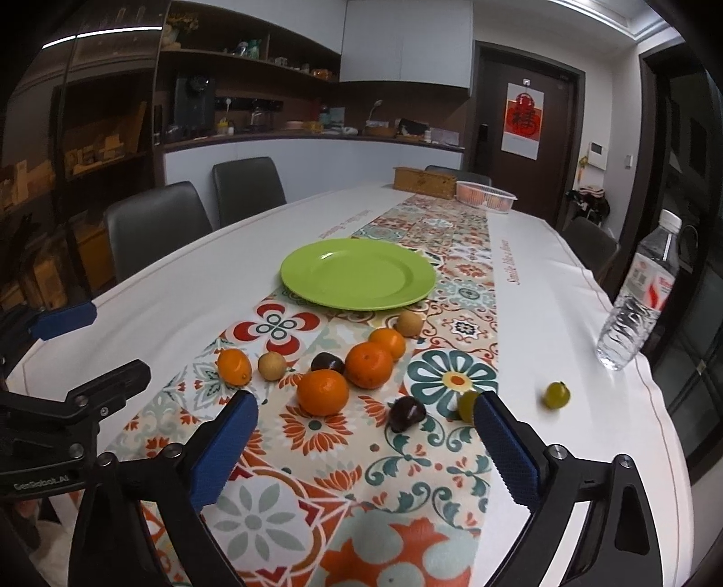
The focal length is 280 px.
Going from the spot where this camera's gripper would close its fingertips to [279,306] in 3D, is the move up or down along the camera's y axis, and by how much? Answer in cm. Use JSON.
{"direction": "up", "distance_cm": 4.2}

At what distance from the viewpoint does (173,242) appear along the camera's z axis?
74.1cm

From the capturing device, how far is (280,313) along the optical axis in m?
0.319

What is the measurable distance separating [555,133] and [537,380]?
2.548m

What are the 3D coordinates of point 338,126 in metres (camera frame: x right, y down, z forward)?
(-0.239, -1.631, 2.070)

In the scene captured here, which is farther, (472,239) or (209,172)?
(209,172)

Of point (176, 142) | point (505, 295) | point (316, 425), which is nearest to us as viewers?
point (316, 425)

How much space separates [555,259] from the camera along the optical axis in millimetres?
595

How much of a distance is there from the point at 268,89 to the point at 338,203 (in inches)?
59.42

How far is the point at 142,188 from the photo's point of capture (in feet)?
2.738

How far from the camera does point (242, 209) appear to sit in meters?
1.054

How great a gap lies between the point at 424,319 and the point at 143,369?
28.8cm

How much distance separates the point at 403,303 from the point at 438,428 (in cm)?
15.2

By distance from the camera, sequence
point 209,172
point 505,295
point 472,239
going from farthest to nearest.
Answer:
point 209,172, point 472,239, point 505,295

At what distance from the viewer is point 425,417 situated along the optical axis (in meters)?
0.214

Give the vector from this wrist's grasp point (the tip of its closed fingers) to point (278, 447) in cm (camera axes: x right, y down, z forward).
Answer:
(-6.5, 6.5, 5.2)

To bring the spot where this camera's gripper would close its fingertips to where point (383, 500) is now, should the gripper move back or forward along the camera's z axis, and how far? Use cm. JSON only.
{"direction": "forward", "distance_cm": 2.5}

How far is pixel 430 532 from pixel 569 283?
0.562 m

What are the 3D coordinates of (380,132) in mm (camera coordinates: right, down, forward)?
(116, -1424, 1902)

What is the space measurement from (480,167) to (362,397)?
247.3 centimetres

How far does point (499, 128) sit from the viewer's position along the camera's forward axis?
5.934ft

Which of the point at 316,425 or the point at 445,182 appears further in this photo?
the point at 445,182

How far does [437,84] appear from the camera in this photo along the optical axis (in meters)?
1.464

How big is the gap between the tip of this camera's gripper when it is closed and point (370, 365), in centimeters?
9.3

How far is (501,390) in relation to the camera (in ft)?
0.787

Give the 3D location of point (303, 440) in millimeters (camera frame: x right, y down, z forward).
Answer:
(-47, 97, 190)

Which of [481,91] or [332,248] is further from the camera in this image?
[481,91]
